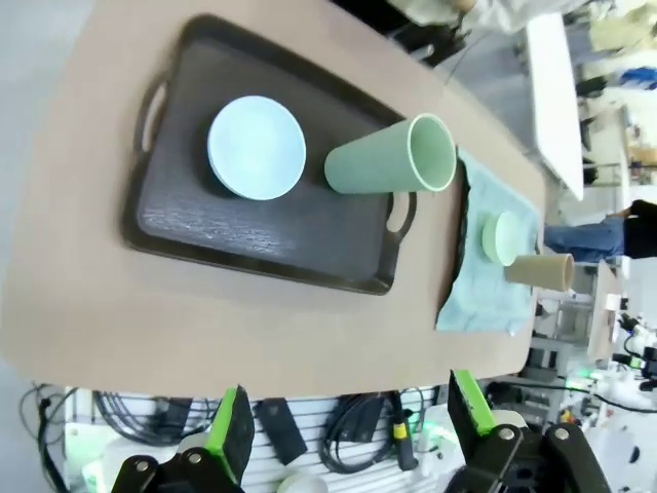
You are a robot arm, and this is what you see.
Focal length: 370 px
Q: Give me the depth of the dark tray @ (194, 221). No need to be exact. Reply in plain English.
A: Around 403 millimetres.
Q: Farther one, point (17, 254) or point (396, 137)? Reply in plain English.
A: That's point (396, 137).
Q: How far off is point (276, 255) from whoever took this picture? No need to be exact. Reply in plain English.
A: Somewhere near 483 millimetres.
Q: What's the z-distance of point (260, 217) from the camera? No need to be exact. Reply in plain English.
A: Close to 462 millimetres.
Q: Judging from the image, how far is point (17, 254) from the dark tray @ (194, 221)? No need to be exact. Reply in plain English.
A: Around 200 millimetres.
Q: Could you work out the distance between point (276, 255) and point (260, 217)? No need to be exact. Reply in plain English.
A: approx 55 millimetres
Q: Which would the camera see as farther away: point (286, 221) or point (476, 235)? Reply in plain English.
A: The farther one is point (476, 235).
